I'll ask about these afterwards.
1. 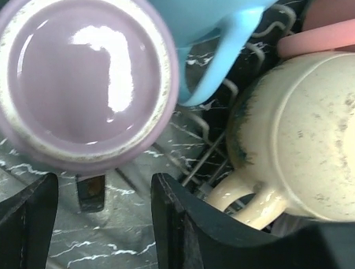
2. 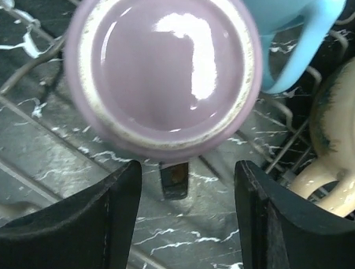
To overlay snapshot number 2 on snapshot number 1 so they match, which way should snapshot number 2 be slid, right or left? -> Left
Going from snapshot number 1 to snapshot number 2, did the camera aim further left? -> Yes
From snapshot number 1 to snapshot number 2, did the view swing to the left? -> Yes
